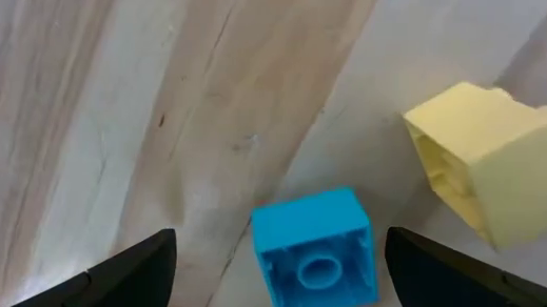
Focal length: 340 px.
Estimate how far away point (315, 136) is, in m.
0.10
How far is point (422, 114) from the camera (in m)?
0.09
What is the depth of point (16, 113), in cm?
9.1
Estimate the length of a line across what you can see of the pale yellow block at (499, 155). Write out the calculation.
Real size: about 4.2 cm
Endpoints: (470, 83), (533, 238)
Size in the image = sqrt((533 - 470)^2 + (238 - 83)^2) = 167 px
